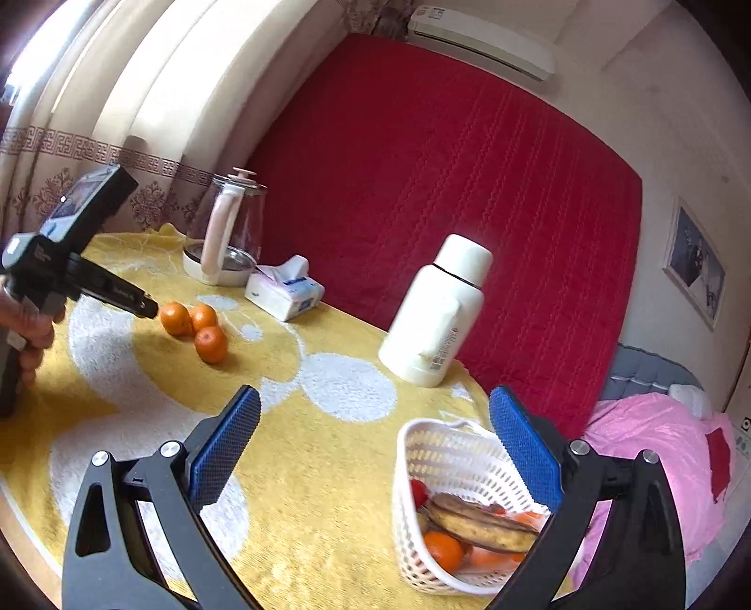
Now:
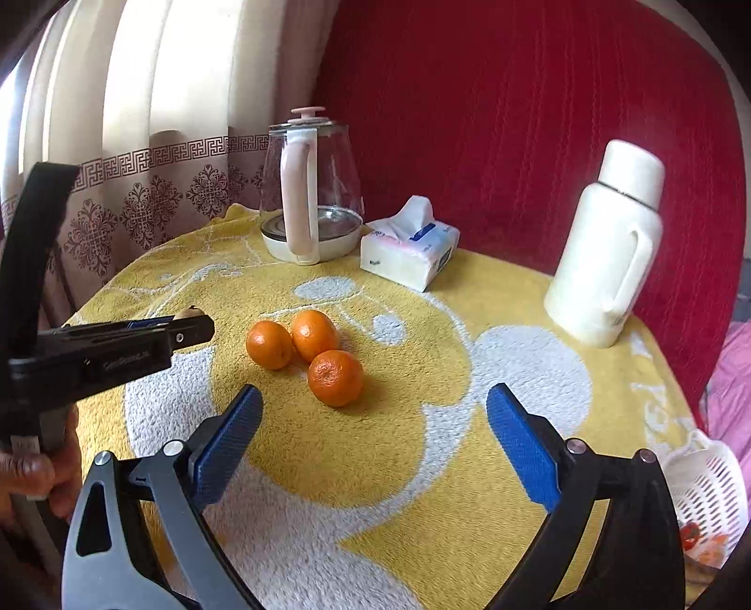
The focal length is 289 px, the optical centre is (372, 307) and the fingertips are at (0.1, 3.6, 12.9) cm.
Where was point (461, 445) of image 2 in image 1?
[281, 402]
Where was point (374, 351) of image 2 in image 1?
[238, 341]
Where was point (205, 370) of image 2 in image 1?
[129, 323]
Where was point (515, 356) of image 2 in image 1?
[335, 369]
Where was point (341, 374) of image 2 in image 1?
[215, 339]
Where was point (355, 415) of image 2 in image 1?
[217, 370]
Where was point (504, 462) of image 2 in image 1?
[307, 419]
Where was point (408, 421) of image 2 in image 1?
[250, 381]
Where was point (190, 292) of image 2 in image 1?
[126, 274]
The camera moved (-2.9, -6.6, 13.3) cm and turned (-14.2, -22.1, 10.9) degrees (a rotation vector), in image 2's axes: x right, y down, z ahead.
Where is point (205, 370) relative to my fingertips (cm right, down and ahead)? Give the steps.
Match in image 1: (129, 323)
Lens distortion: too large to triangulate
Estimated depth ≈ 21.2 cm
Right of the camera ≈ -14.1 cm
Down from the camera ≈ 5.3 cm
Offset = (right, down, depth) - fingertips = (-14.1, 5.3, 21.2) - (0.1, 3.6, 12.9) = (-14.2, 1.7, 8.3) cm
Between the fingers? no
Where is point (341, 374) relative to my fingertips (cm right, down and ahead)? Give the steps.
Match in image 1: (215, 339)
Lens distortion: too large to triangulate
Estimated depth ≈ 18.8 cm
Right of the camera = (x - centre x) × depth / focal length = (341 - 372) × 18.8 / 289 = -2.0 cm
Down from the camera = (y - centre y) × depth / focal length = (374 - 307) × 18.8 / 289 = 4.4 cm
Offset = (right, down, depth) - fingertips = (-2.0, 4.4, 18.8) - (0.1, 3.6, 12.9) = (-2.1, 0.8, 5.9) cm
Between the fingers? no
